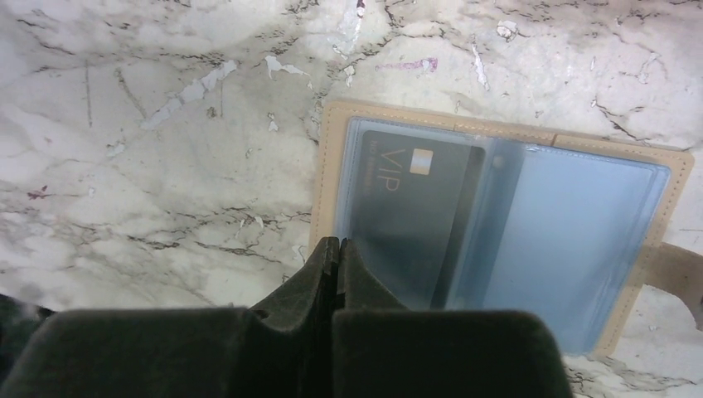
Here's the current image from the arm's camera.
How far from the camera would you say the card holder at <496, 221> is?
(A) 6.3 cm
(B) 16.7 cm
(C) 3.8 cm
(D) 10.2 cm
(B)
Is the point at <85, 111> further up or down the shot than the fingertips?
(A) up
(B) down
(A)
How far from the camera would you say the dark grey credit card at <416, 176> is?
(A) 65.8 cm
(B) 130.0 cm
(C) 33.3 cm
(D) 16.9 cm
(D)
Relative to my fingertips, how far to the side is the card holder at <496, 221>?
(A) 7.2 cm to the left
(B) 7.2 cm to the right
(B)
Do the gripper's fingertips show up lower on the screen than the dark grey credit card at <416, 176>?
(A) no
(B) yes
(B)
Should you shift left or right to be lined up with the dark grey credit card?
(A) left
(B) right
(B)
